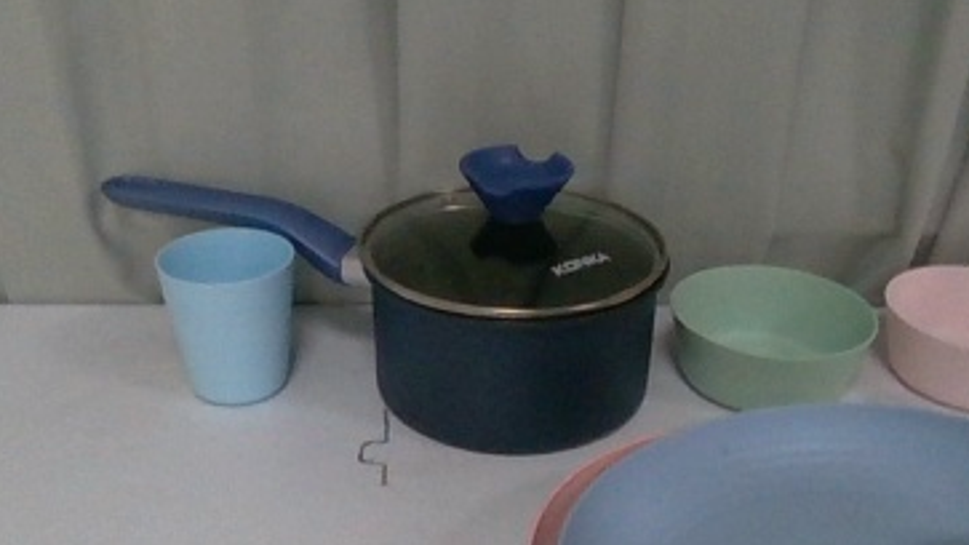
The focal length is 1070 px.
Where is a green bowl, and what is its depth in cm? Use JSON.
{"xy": [775, 311], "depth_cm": 67.2}
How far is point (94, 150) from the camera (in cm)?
64.5
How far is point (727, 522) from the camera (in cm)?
48.1
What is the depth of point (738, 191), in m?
0.661
